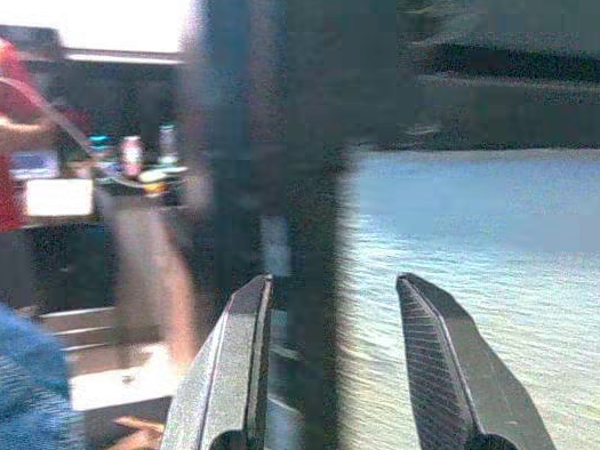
(1) Where along the depth axis is pixel x=5, y=129, counting from the camera?
Solution: Roughly 95.6 cm from the viewpoint.
(2) Let me know the depth of pixel x=266, y=311.
Solution: Looks like 9.2 cm.
(3) What's the range from the camera to pixel x=449, y=438?
Solution: It's about 7.4 cm away.
(4) From this vantage point, how far off is pixel x=232, y=318?
Solution: Close to 8.6 cm.
(5) Can you tell how far pixel x=209, y=417 is from the camera?
Solution: Pixel x=209, y=417 sits about 6.7 cm away.
(6) Along the viewing direction, how far away is pixel x=457, y=444?
Solution: It's roughly 7.1 cm from the lens.
